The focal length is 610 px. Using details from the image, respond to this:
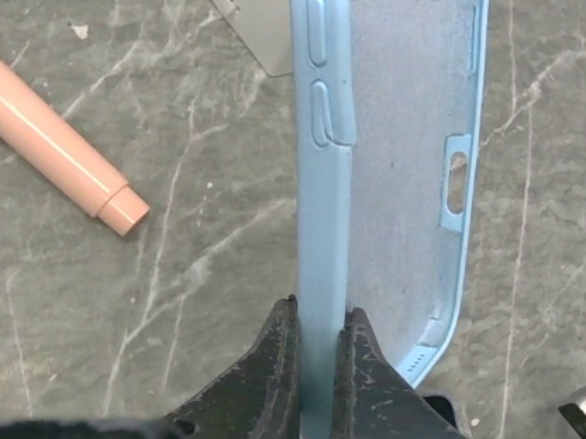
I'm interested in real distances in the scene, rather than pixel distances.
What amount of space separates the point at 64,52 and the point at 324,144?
364 mm

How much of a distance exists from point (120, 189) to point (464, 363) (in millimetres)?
280

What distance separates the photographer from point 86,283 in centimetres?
38.4

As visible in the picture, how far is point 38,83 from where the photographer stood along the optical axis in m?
0.414

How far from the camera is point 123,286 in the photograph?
39.0 cm

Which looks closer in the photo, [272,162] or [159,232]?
[159,232]

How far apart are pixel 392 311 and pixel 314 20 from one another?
8.8 centimetres

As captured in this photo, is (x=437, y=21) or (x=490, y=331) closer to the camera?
(x=437, y=21)

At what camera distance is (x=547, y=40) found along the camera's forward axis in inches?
24.15

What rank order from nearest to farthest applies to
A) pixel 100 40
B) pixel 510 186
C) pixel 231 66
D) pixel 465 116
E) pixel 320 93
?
pixel 320 93 < pixel 465 116 < pixel 100 40 < pixel 231 66 < pixel 510 186

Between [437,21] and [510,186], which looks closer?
[437,21]

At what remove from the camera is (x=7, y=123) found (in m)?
0.370

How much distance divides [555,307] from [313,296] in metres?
0.449

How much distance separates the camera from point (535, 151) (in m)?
0.556

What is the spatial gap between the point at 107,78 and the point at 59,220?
10.7 centimetres

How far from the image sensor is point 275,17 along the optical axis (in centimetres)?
44.0

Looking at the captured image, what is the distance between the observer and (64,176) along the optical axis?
0.374 meters

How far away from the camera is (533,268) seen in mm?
511

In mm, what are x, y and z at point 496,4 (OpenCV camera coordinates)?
(205, -216, 601)

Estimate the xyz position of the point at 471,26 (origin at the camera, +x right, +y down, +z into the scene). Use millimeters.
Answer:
(49, -53, 165)

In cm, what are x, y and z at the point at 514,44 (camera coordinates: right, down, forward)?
(22.2, -17.5, 59.3)

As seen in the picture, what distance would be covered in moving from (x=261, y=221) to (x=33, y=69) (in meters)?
0.177

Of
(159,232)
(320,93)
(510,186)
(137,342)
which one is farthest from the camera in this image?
(510,186)
